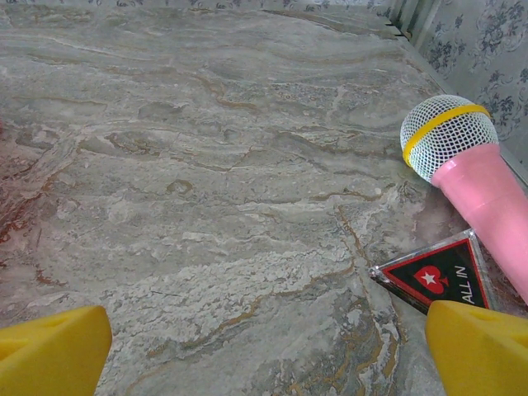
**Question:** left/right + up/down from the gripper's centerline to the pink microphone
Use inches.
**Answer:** right: 4.1, up: 0.9

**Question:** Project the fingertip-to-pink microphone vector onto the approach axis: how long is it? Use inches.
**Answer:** 4.2

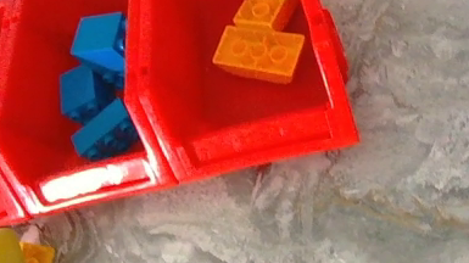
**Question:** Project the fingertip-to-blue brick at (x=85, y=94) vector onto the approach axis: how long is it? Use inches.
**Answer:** 10.2

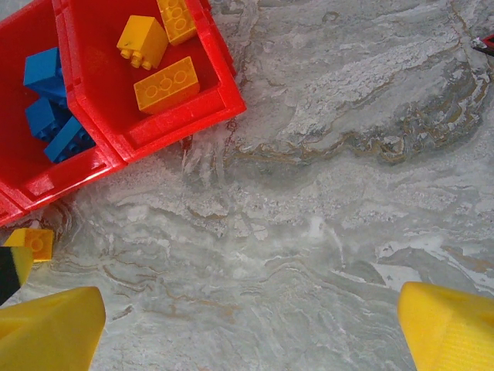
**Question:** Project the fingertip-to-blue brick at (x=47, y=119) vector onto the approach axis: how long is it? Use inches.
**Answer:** 9.5

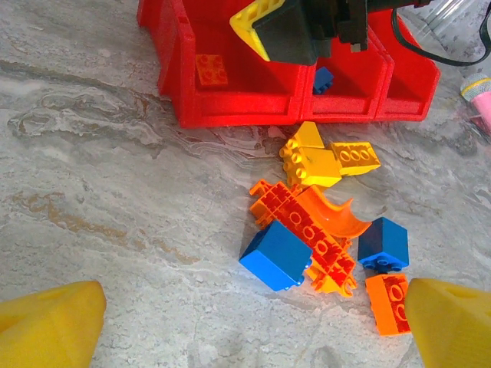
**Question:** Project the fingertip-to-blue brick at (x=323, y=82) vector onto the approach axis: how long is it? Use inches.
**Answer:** 11.5

